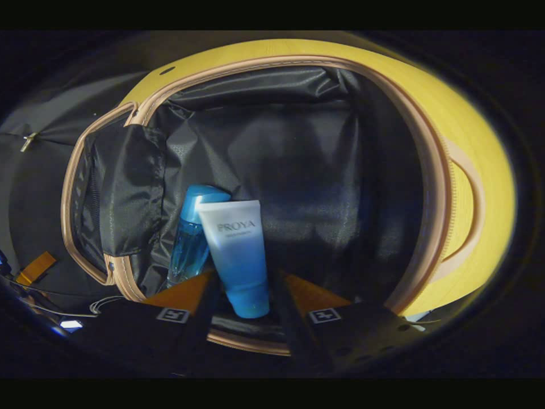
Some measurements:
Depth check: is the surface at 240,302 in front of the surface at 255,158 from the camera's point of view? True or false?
True
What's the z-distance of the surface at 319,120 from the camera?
15.5 centimeters
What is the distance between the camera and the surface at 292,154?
16.0 centimeters
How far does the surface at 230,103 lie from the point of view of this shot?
16.9 centimeters
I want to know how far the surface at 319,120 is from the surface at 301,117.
2.0 centimeters
